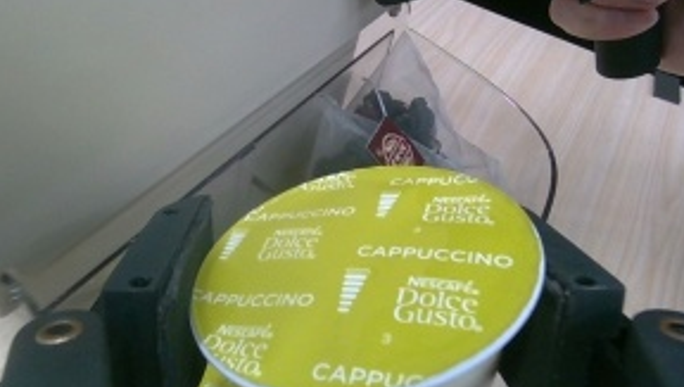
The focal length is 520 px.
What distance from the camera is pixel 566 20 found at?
223 millimetres

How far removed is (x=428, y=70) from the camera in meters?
0.201

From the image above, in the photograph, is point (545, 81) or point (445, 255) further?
point (545, 81)

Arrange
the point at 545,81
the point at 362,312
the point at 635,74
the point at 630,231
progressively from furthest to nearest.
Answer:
the point at 545,81 → the point at 630,231 → the point at 635,74 → the point at 362,312

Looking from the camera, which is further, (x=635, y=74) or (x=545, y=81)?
(x=545, y=81)

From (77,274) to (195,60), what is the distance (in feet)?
0.166

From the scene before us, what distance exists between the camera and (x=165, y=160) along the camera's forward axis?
112 millimetres

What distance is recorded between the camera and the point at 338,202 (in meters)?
0.090

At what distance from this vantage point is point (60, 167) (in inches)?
3.43

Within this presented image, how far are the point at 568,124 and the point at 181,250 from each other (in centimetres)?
37.9

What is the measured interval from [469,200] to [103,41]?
68mm

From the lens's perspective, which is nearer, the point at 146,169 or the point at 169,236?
the point at 169,236

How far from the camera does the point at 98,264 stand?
0.308 feet

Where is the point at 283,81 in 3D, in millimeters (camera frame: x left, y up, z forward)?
(17, 31, 144)

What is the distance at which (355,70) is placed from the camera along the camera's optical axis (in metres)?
0.183

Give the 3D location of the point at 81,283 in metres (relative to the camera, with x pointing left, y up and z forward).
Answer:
(0.049, -0.017, 0.092)

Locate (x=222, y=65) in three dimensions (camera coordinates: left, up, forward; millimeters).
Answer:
(28, 30, 118)

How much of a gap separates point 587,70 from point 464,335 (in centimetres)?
46.0

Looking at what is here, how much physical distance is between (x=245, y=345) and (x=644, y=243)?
321 millimetres

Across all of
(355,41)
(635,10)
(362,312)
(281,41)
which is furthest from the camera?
(635,10)

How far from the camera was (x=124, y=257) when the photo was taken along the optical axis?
7.5 centimetres

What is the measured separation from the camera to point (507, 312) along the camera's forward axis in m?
0.067

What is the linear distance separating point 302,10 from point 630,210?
0.286m
